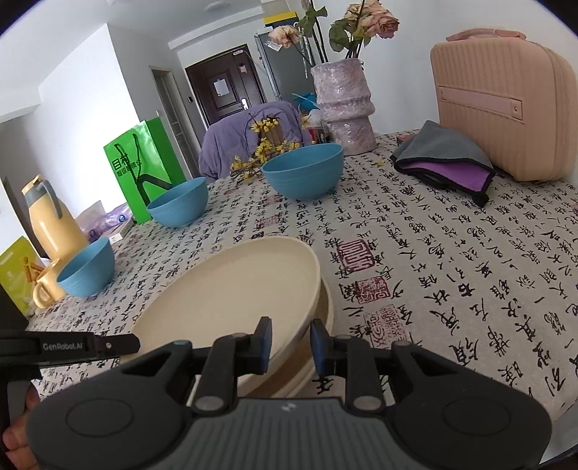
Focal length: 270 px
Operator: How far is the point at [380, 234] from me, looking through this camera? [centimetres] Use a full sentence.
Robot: The image puts the point at [380, 234] at a depth of 31.0cm.
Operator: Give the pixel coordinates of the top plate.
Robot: [231, 289]
